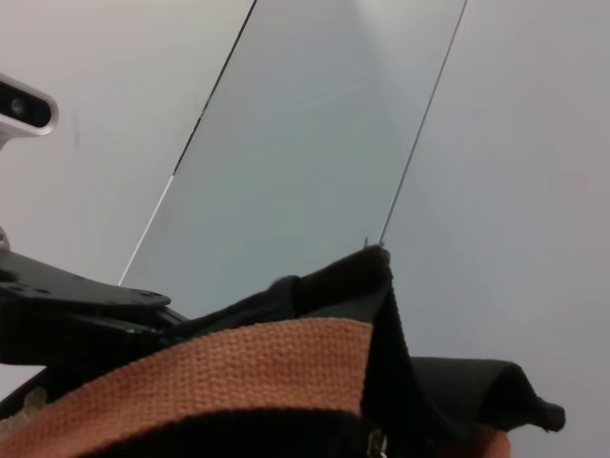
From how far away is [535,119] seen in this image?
24.47 inches

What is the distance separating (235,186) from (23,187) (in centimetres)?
27.0

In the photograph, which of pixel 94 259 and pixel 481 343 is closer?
pixel 481 343

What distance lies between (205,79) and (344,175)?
324 millimetres

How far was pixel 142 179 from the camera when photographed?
859 mm

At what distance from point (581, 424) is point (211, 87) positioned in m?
0.70

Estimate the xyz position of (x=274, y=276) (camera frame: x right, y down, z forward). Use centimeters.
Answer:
(-4.7, 5.7, 71.8)

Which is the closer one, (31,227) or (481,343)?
(481,343)

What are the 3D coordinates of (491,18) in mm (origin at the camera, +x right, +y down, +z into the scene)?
(219, -258, 710)

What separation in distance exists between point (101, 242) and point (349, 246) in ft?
1.24

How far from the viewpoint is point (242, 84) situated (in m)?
0.90

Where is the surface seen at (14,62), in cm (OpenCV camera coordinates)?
(-35.7, -20.2, 70.1)

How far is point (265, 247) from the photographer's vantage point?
0.74 m

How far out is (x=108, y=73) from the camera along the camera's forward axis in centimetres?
79.2

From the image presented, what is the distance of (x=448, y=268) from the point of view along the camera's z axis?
0.60 m

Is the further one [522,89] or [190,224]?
[190,224]

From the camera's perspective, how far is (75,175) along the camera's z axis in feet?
2.57

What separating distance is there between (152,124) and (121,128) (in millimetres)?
49

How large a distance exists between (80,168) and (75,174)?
1.0 centimetres

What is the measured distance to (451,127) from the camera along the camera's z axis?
2.210 feet

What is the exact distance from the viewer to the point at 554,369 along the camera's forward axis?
507 mm
